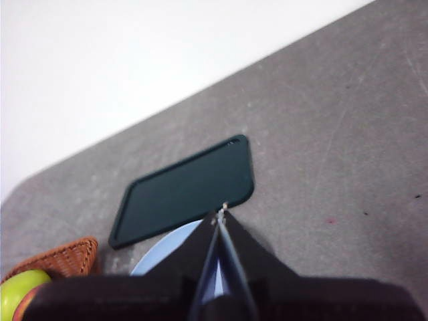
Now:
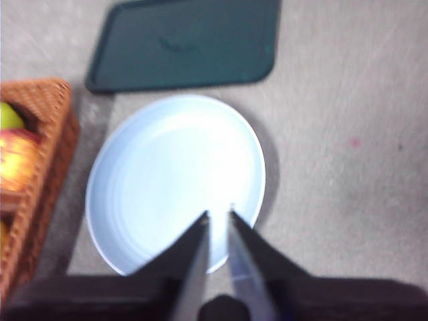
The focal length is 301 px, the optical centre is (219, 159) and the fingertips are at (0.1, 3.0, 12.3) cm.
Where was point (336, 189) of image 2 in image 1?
[328, 262]
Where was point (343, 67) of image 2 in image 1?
[304, 173]
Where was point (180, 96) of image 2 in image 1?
[184, 223]
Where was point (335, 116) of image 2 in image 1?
[309, 206]
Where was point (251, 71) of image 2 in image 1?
[237, 194]
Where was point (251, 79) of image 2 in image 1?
[239, 199]
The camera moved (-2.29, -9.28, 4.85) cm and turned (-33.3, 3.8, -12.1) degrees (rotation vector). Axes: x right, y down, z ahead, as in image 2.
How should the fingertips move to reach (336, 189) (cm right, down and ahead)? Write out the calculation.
Same point in image 1: (328, 262)
Lens distortion: small
Without the rotation = (328, 262) rotated by (33.3, -3.8, 12.1) degrees = (297, 100)
Disparity in y = 100 - 189 = -89 px
Pixels from centre = 100 - 159 = -59 px
Depth = (focal length × move down - pixels from centre × move ahead) / disparity = (301 × (-9.28) - (-59) × 4.85) / (-89) = (-2793.28 - (-286.15)) / (-89) = -2507.13 / (-89) = 28.2 cm
Right of the camera = (x - centre x) × depth / focal length = (336 - 219) × 28.2 / 301 = 11.0 cm
Down from the camera = (y - centre y) × depth / focal length = (189 - 159) × 28.2 / 301 = 2.8 cm
From the fingertips = (right, down, depth) - fingertips = (11.0, 2.8, 28.2) - (0.1, 3.0, 12.3) = (10.9, -0.2, 15.9) cm
Between the fingers? no
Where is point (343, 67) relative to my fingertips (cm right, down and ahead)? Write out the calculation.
Same point in image 1: (304, 173)
Lens distortion: small
Without the rotation = (304, 173) rotated by (33.3, -3.8, 12.1) degrees = (308, 3)
Disparity in y = 3 - 67 = -64 px
Pixels from centre = 3 - 159 = -156 px
Depth = (focal length × move down - pixels from centre × move ahead) / disparity = (301 × (-9.28) - (-156) × 4.85) / (-64) = (-2793.28 - (-756.6)) / (-64) = -2036.68 / (-64) = 31.8 cm
Right of the camera = (x - centre x) × depth / focal length = (343 - 219) × 31.8 / 301 = 13.1 cm
Down from the camera = (y - centre y) × depth / focal length = (67 - 159) × 31.8 / 301 = -9.7 cm
From the fingertips = (right, down, depth) - fingertips = (13.1, -9.7, 31.8) - (0.1, 3.0, 12.3) = (13.0, -12.7, 19.5) cm
Between the fingers? no
